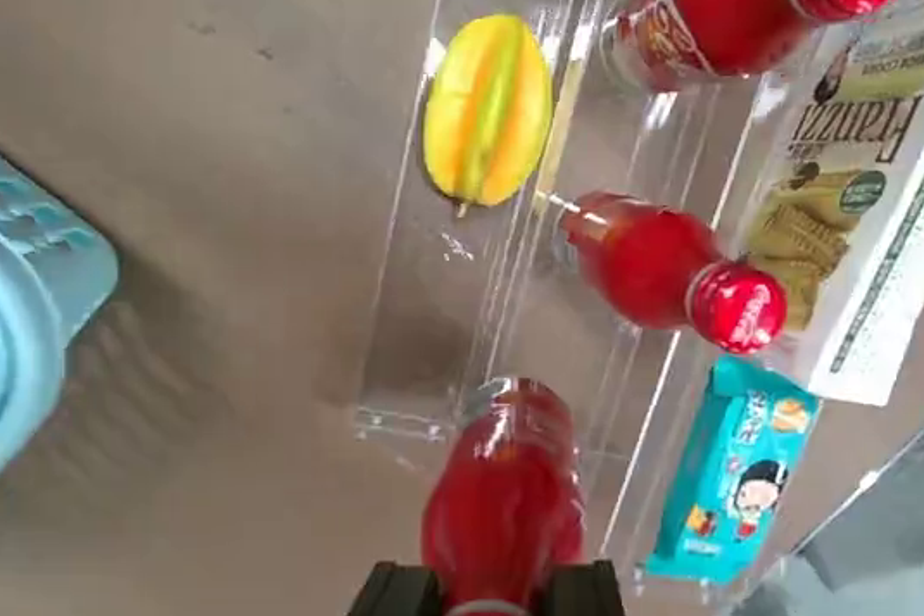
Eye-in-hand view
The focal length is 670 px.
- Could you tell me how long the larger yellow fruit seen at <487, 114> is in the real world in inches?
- Around 3.9 in
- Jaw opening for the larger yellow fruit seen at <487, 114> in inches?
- Around 2.8 in
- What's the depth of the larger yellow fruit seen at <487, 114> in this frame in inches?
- Around 14.2 in
